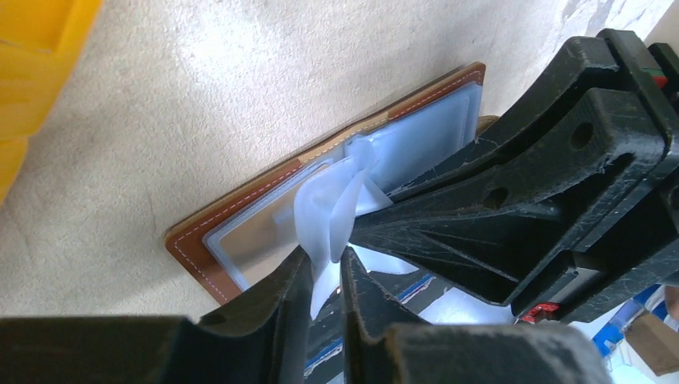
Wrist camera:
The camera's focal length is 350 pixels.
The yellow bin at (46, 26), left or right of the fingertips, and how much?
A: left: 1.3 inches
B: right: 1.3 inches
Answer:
A
